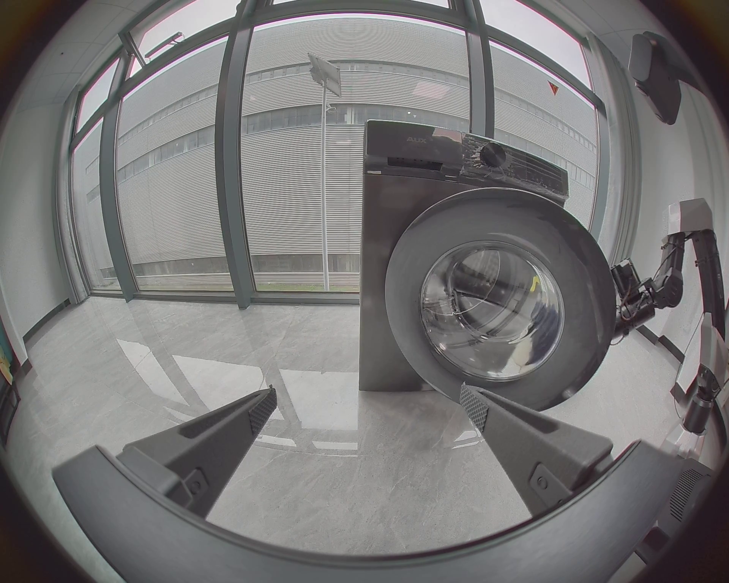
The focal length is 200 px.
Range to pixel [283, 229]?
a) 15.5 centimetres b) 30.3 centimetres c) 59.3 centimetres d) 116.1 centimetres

d) 116.1 centimetres

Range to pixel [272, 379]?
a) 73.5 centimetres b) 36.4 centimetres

a) 73.5 centimetres

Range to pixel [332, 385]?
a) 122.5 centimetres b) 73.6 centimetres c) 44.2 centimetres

b) 73.6 centimetres

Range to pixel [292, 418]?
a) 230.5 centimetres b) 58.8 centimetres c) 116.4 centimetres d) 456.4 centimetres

b) 58.8 centimetres

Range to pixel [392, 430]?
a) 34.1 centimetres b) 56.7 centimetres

b) 56.7 centimetres

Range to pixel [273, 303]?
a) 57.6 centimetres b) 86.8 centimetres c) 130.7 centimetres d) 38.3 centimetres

c) 130.7 centimetres

